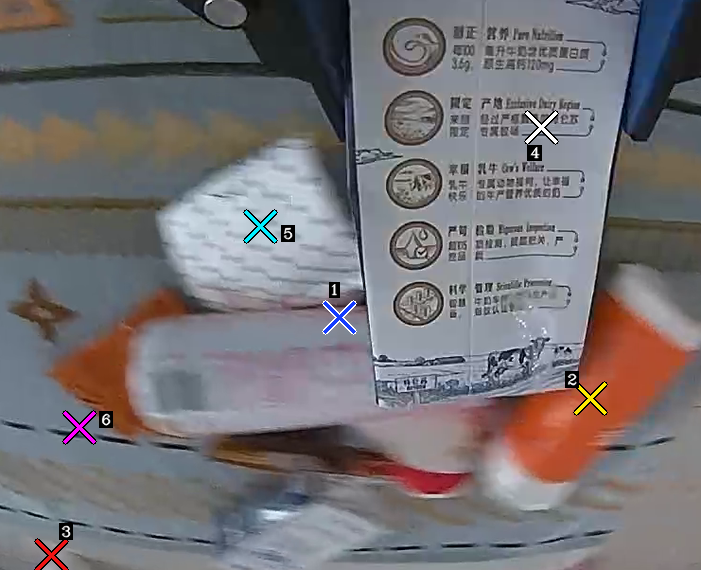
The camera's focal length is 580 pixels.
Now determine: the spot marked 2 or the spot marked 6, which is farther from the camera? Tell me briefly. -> The farther one is the spot marked 6.
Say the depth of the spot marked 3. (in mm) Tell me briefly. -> Around 1287 millimeters.
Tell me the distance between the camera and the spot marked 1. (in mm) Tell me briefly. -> Depth: 229 millimeters.
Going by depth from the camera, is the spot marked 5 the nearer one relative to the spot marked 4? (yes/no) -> no
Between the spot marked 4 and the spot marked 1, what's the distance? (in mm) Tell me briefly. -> 137 millimeters
